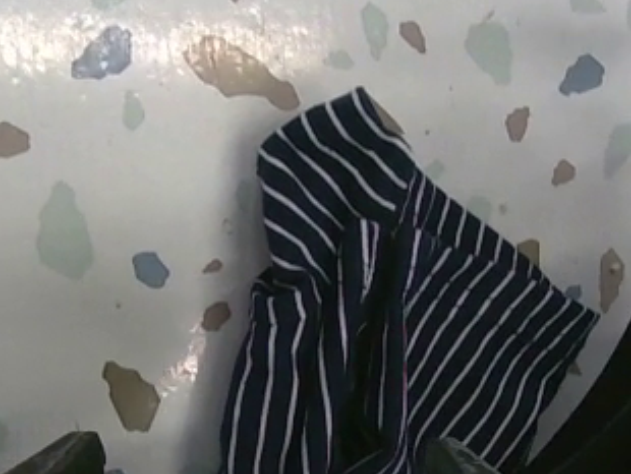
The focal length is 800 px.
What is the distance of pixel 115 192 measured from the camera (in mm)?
183

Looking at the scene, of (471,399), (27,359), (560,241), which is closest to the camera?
(27,359)

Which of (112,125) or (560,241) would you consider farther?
(560,241)

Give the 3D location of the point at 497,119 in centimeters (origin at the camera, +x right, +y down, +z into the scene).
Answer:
(5.3, -3.4, 23.6)

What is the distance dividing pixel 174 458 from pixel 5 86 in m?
0.095

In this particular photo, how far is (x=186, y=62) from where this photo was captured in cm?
18.9

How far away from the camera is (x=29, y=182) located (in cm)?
17.4

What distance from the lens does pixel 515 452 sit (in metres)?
0.231

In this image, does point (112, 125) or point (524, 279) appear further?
point (524, 279)

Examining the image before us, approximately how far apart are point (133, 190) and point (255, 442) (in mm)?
68

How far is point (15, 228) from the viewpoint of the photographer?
17.3cm

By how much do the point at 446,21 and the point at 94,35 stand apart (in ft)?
0.320

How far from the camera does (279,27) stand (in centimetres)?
20.1

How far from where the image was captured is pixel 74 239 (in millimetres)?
179

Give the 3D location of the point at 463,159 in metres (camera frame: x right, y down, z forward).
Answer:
(0.042, -0.022, 0.231)

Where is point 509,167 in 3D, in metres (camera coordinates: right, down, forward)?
(0.058, -0.020, 0.240)

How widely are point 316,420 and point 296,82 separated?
0.279ft

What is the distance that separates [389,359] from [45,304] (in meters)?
0.087

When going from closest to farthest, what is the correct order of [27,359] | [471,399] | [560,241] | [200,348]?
[27,359], [200,348], [471,399], [560,241]

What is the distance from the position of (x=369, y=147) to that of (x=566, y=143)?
3.10 inches

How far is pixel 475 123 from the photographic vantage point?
0.232 m

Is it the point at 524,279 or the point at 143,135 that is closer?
the point at 143,135

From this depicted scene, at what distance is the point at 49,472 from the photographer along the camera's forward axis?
0.114 meters
